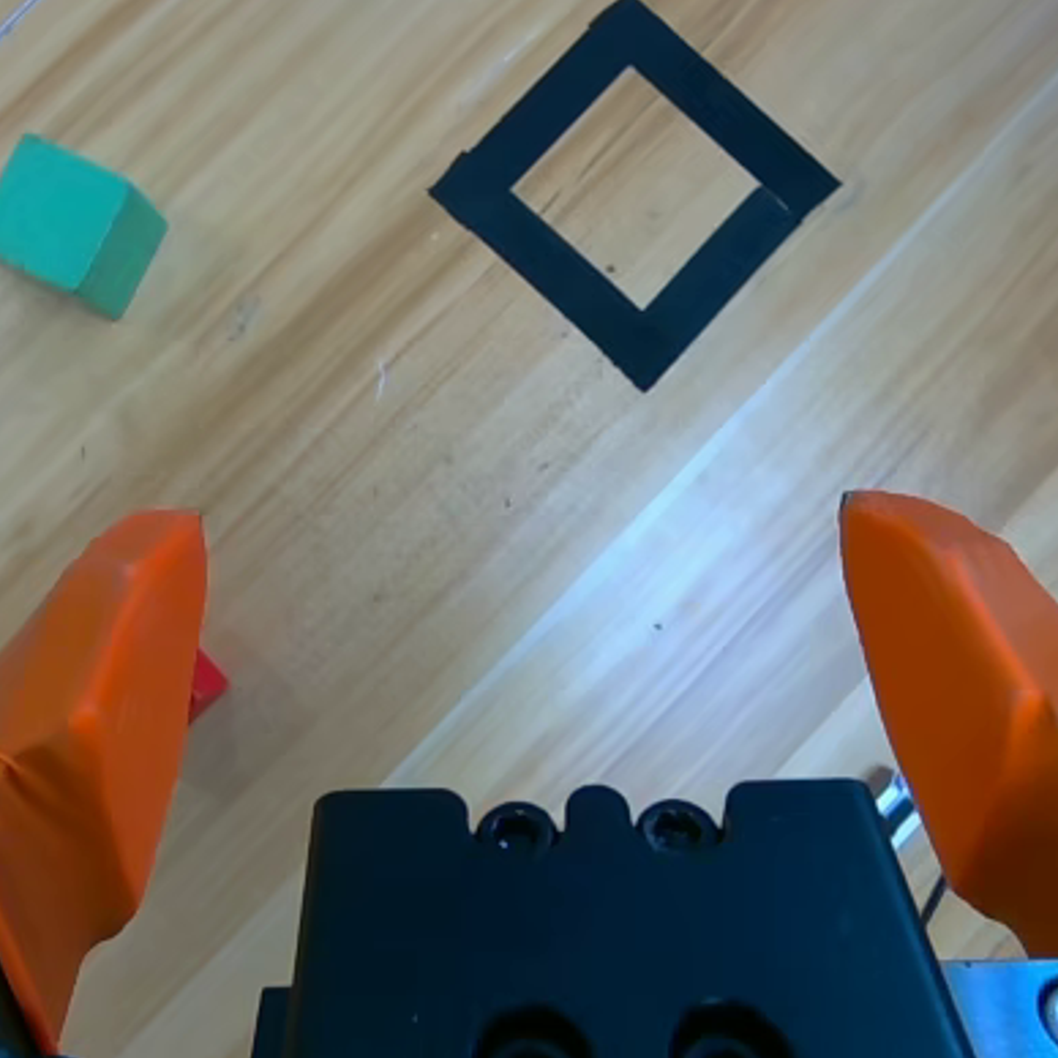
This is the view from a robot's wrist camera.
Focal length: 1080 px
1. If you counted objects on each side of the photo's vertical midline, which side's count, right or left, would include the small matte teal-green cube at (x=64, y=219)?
left
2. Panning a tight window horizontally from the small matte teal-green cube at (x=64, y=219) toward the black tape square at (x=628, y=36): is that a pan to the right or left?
right
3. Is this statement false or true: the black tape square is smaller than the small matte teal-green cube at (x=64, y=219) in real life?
false
